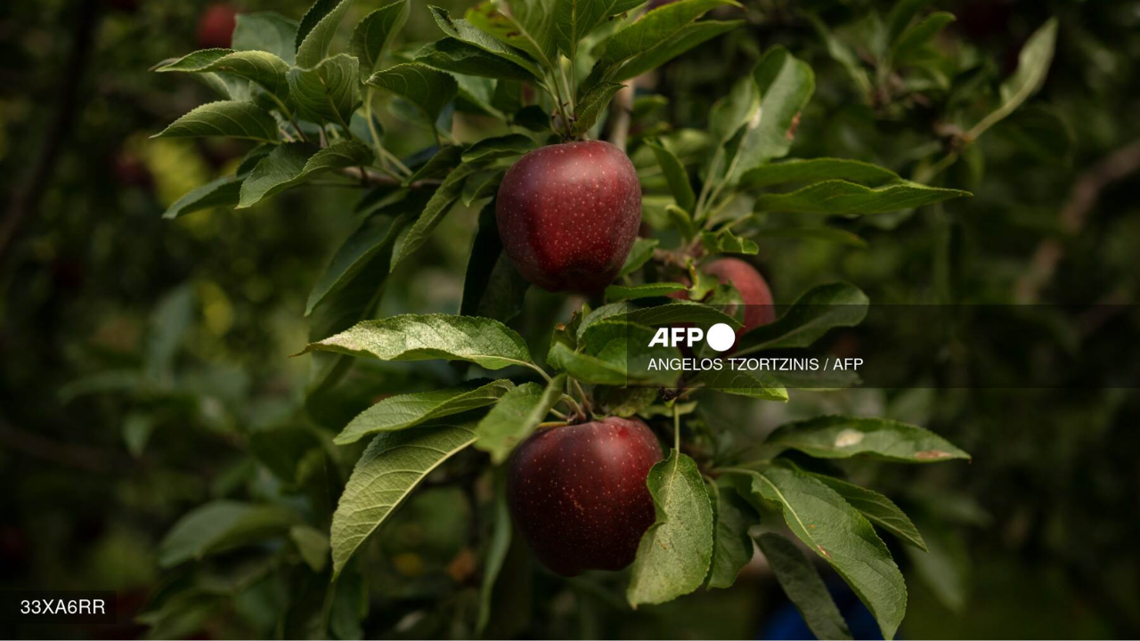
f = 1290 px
1. Estimate the physical length of the green leaf located at column 431, row 341 from the picture.
About 0.102 metres
2. Checking: how far is the green leaf located at column 431, row 341 from the apple on branch located at column 584, row 493?
About 0.106 metres
3. Does a 0.1 metres opening suffice to grasp the apple on branch located at column 584, row 493 across its width? Yes or no?
Yes
